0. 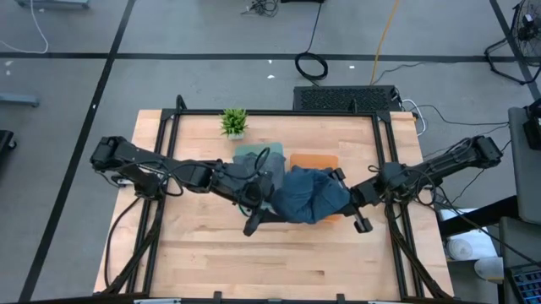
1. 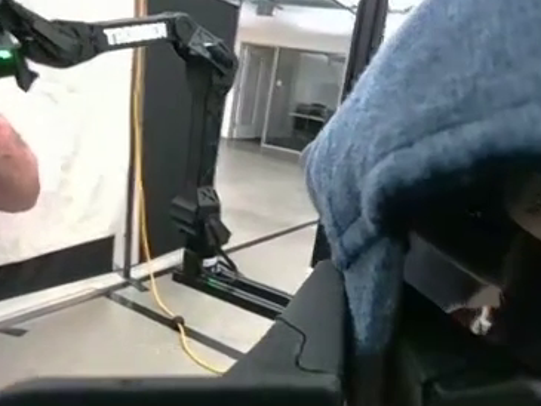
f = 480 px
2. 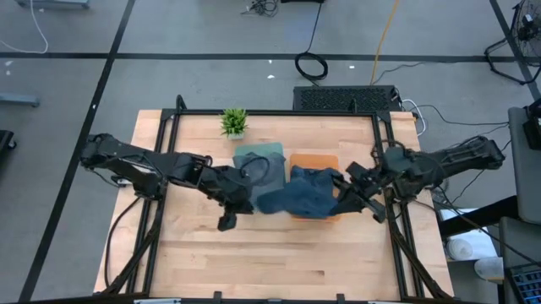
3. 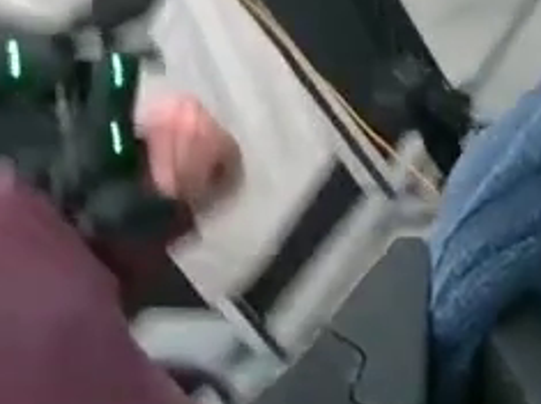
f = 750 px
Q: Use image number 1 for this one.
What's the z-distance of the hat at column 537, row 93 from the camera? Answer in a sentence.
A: That's 0.2 ft.
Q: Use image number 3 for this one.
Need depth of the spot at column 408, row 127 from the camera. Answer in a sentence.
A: The spot at column 408, row 127 sits about 2.8 ft away.
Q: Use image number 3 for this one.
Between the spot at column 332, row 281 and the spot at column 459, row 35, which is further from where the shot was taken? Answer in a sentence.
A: The farther one is the spot at column 459, row 35.
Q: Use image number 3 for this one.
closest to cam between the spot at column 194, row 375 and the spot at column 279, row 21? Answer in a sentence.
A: It looks like the spot at column 194, row 375 is nearer.
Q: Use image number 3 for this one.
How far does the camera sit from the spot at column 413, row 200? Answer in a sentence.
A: The spot at column 413, row 200 sits about 9.3 ft away.
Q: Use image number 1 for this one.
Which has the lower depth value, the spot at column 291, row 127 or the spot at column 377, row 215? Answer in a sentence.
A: It's the spot at column 377, row 215.
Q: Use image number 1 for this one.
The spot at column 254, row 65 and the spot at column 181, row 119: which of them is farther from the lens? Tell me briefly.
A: The spot at column 254, row 65, I'd say.
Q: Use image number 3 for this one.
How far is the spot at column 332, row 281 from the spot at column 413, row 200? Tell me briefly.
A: Approximately 1.5 ft.
